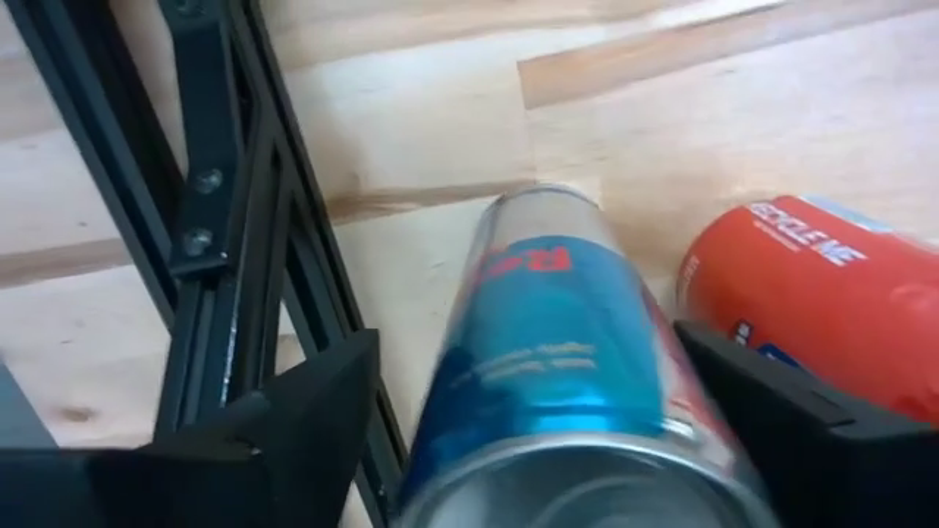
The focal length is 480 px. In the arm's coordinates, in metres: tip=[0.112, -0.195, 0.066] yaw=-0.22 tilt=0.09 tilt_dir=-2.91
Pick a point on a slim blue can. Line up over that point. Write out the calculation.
Slim blue can: pixel (565, 365)
Where the gripper would land: (515, 235)
Error right in the image ≈ 0.007 m
Error up in the image ≈ 0.021 m, after correcting for the viewing angle (in raw pixels, the point is below the landing spot)
Image right, in the arm's axes = (cos(yaw), sin(yaw)) = (cos(-0.22), sin(-0.22)) = (0.976, -0.218)
Image up, in the arm's axes = (-sin(yaw), cos(yaw)) = (0.218, 0.976)
Move = error right * image right + error up * image up = 0.007 * (0.976, -0.218) + 0.021 * (0.218, 0.976) = (0.011, 0.019) m
Goal = tip + move = (0.112, -0.195) + (0.011, 0.019) = (0.123, -0.176) m
Distance to move = sqrt(0.011^2 + 0.019^2) = 0.022 m
Lined up to begin with (within 0.02 m)? 0.022 >= 0.02, so no
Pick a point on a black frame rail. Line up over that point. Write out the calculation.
Black frame rail: pixel (220, 220)
Where the gripper would land: (515, 235)
Error right in the image ≈ -0.085 m
Error up in the image ≈ 0.021 m
Image right, in the arm's axes = (cos(yaw), sin(yaw)) = (cos(-0.22), sin(-0.22)) = (0.976, -0.218)
Image up, in the arm's axes = (-sin(yaw), cos(yaw)) = (0.218, 0.976)
Move = error right * image right + error up * image up = -0.085 * (0.976, -0.218) + 0.021 * (0.218, 0.976) = (-0.078, 0.039) m
Goal = tip + move = (0.112, -0.195) + (-0.078, 0.039) = (0.034, -0.156) m
Distance to move = sqrt((-0.078)^2 + 0.039^2) = 0.087 m
Lined up to begin with (within 0.02 m)? 0.087 >= 0.02, so no
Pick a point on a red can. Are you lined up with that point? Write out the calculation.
Red can: pixel (822, 294)
Where the gripper would land: (515, 235)
Error right in the image ≈ 0.068 m
Error up in the image ≈ 0.014 m, after correcting for the viewing angle (in raw pixels, the point is below the landing spot)
Image right, in the arm's axes = (cos(yaw), sin(yaw)) = (cos(-0.22), sin(-0.22)) = (0.976, -0.218)
Image up, in the arm's axes = (-sin(yaw), cos(yaw)) = (0.218, 0.976)
Move = error right * image right + error up * image up = 0.068 * (0.976, -0.218) + 0.014 * (0.218, 0.976) = (0.069, -0.001) m
Goal = tip + move = (0.112, -0.195) + (0.069, -0.001) = (0.181, -0.196) m
Distance to move = sqrt(0.069^2 + (-0.001)^2) = 0.069 m
Lined up (within 0.02 m)? 0.069 >= 0.02, so no
